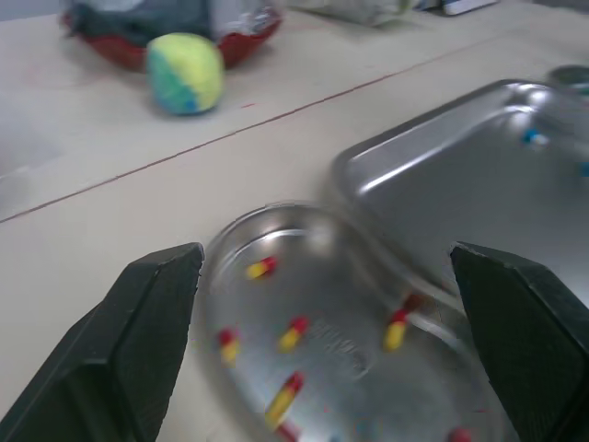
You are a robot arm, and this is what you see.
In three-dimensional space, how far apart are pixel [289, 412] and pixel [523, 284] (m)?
I get 0.127 m.
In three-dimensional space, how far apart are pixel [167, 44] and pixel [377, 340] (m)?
I get 0.273 m.
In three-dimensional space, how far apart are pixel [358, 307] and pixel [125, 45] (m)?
I get 0.322 m.
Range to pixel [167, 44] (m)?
Looks like 0.292 m.
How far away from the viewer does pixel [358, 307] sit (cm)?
Somewhere near 20.3 cm.
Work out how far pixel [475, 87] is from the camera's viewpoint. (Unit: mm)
405 mm from the camera.
